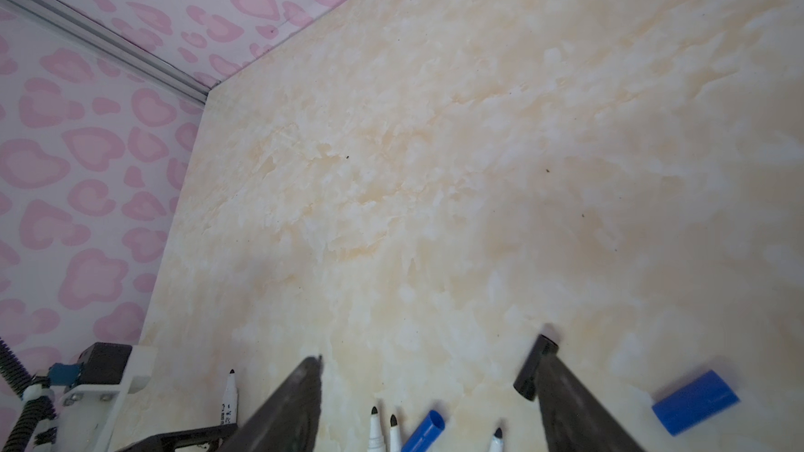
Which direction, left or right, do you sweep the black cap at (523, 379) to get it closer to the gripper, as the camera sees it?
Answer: left
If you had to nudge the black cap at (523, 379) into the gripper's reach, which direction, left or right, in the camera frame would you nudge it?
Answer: left
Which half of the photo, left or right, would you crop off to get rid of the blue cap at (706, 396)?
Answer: right
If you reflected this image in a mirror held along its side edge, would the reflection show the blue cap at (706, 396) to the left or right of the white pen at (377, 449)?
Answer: left
